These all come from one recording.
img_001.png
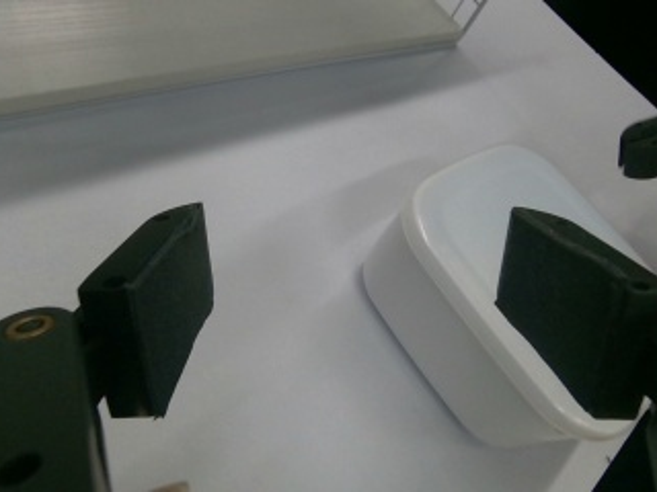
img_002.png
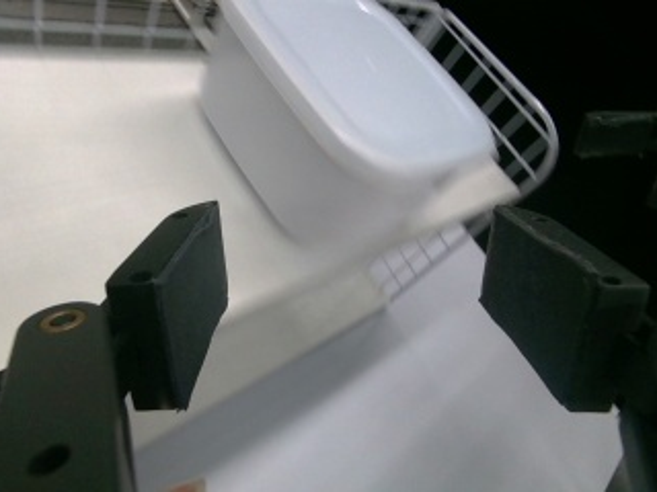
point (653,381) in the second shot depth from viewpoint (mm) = 68
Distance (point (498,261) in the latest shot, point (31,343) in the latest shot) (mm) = 91
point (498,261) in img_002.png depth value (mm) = 102
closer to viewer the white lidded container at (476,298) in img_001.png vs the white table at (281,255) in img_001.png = white lidded container
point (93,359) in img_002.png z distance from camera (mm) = 61
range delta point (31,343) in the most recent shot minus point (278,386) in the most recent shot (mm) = -318
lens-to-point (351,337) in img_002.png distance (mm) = 451
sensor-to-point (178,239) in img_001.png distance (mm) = 89
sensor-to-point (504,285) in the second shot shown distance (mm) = 100
